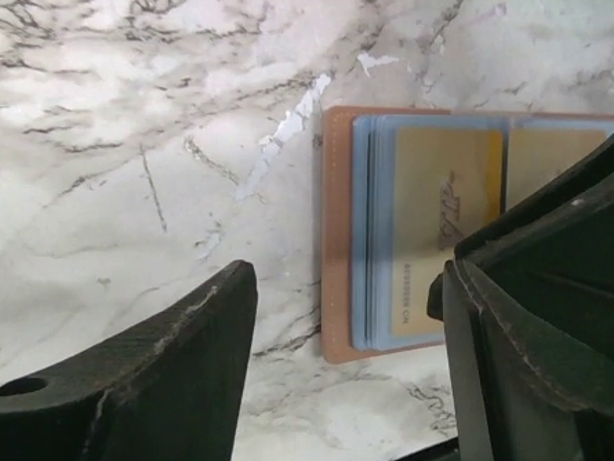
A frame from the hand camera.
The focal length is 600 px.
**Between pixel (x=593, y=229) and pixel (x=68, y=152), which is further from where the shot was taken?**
pixel (x=68, y=152)

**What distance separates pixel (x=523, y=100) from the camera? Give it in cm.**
26.3 cm

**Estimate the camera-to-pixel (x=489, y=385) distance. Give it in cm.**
9.4 cm

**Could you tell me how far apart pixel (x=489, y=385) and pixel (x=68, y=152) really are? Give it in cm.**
16.9 cm

